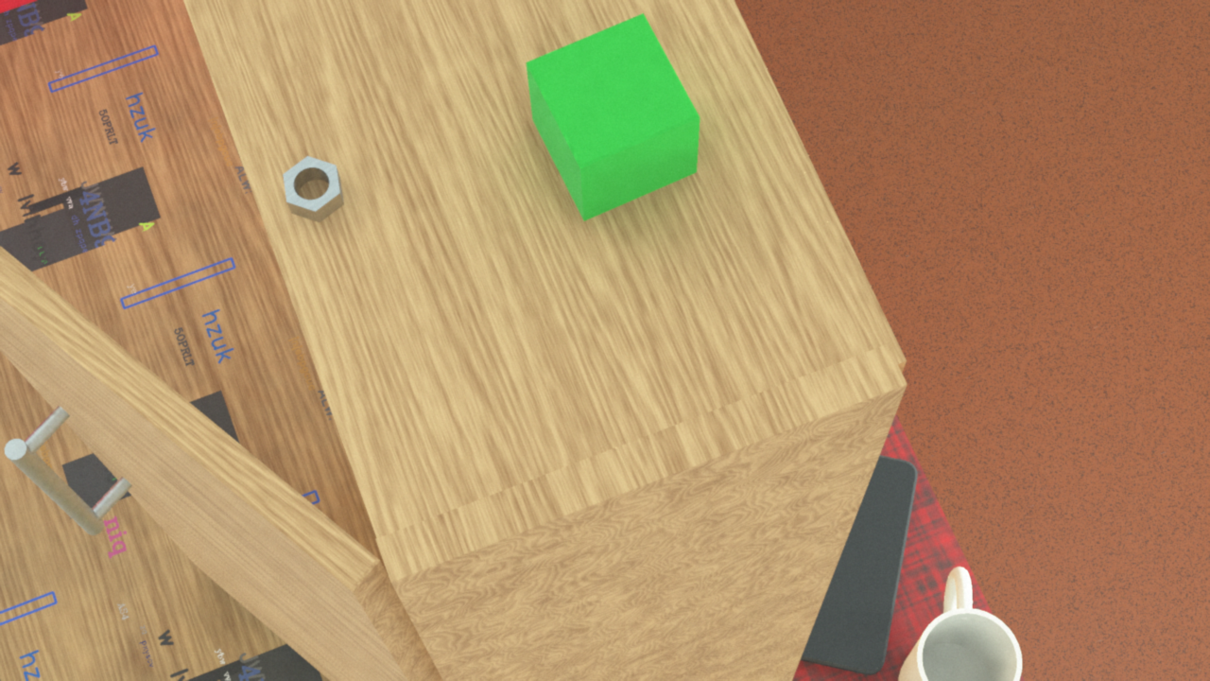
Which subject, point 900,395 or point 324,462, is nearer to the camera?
point 900,395

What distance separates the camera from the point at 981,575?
2.210 metres

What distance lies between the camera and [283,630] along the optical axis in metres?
1.203

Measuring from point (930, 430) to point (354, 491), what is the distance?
1.075 metres

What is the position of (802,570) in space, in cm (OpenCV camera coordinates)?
(9.1, 10.7, 88.7)

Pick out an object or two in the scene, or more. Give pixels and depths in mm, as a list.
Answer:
- nut (307, 174): 691 mm

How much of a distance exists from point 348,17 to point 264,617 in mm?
612

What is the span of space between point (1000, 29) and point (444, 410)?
1930 millimetres

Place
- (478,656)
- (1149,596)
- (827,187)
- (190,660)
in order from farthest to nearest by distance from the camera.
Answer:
(827,187)
(1149,596)
(190,660)
(478,656)

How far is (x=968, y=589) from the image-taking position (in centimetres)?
123.9

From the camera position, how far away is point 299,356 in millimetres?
1395

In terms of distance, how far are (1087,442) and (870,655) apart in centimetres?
104.3

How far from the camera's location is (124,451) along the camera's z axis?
2.916 ft

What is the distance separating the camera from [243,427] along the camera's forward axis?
1.377 meters

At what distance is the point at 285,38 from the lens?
71.7cm

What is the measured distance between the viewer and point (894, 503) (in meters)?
1.339

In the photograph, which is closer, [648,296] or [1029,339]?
[648,296]

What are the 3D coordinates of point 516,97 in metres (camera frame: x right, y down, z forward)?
(-0.033, -0.090, 0.707)
